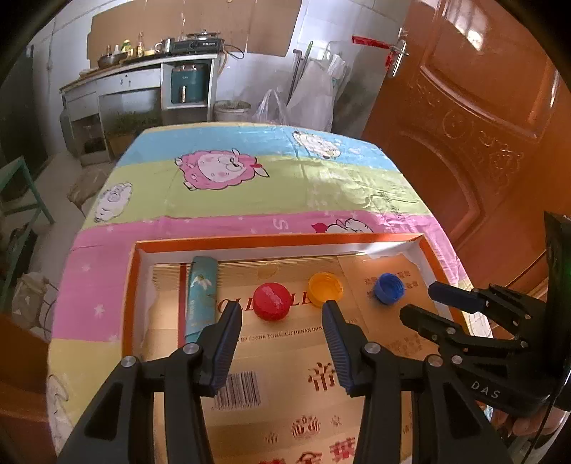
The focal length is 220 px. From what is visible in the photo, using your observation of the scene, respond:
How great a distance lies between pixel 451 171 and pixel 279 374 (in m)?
0.671

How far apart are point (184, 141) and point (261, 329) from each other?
32.7cm

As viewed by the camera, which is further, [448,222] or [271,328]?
[448,222]

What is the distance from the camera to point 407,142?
24.20 inches

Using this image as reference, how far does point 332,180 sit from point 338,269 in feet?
0.522

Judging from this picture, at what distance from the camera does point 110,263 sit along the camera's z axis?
16.2 cm

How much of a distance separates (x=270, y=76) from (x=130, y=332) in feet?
6.297

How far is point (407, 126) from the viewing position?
599 mm

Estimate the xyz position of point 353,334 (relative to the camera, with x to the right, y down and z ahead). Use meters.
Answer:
(0.031, 0.037, 0.087)

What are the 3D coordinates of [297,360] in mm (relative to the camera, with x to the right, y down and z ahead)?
(10, 81, 146)

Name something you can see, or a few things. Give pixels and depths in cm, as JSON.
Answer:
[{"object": "shallow orange-rimmed cardboard tray", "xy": [271, 239], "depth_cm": 18.1}, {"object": "round red plastic bottle cap", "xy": [272, 301], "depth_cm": 16.3}, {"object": "teal paper-wrapped tube", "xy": [201, 293], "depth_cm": 15.3}, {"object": "upturned orange plastic cap", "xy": [326, 289], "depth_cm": 18.3}]

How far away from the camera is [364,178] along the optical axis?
0.341 meters

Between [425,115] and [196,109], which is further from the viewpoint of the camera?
[196,109]

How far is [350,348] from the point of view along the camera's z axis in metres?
0.079

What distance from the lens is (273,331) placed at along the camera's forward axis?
16.0 centimetres

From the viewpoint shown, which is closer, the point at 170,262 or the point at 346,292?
the point at 170,262

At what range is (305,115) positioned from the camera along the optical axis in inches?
44.32

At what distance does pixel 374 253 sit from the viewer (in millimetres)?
228
